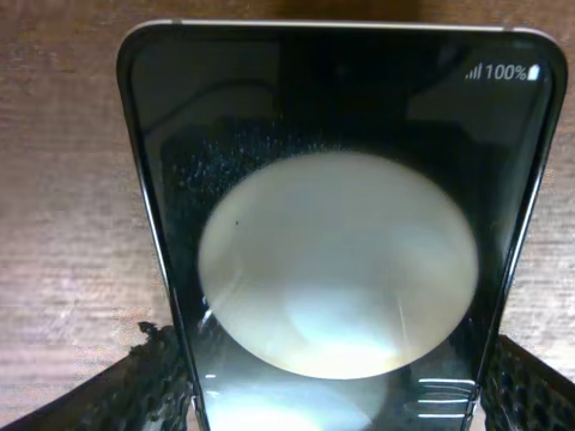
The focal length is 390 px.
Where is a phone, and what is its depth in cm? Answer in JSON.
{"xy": [340, 111], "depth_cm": 6.6}
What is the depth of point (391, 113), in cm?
6.6
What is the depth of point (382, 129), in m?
0.07
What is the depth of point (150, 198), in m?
0.07
